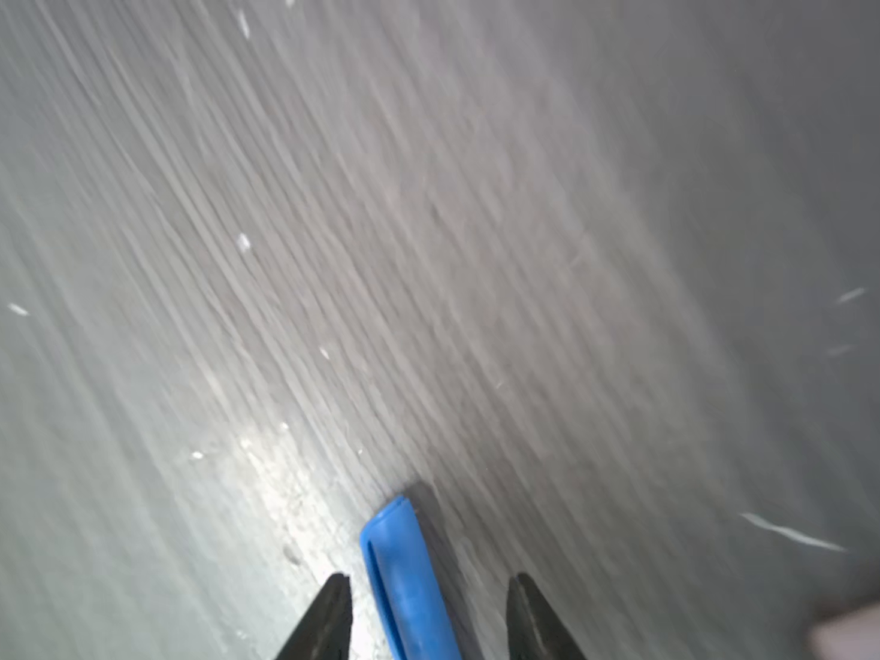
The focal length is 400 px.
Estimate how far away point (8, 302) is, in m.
0.121
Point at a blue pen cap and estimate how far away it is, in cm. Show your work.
Pixel: (407, 592)
Opposite edges: (383, 625), (444, 605)
Apparent size = √((444 - 383)² + (625 - 605)²) = 64 px
Physical size ≈ 1.7 cm
Distance from the camera = focal length · physical size / apparent size = 400 · 1.7 / 64 = 10.6 cm
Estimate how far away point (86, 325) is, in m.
0.118
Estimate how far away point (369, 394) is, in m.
0.110
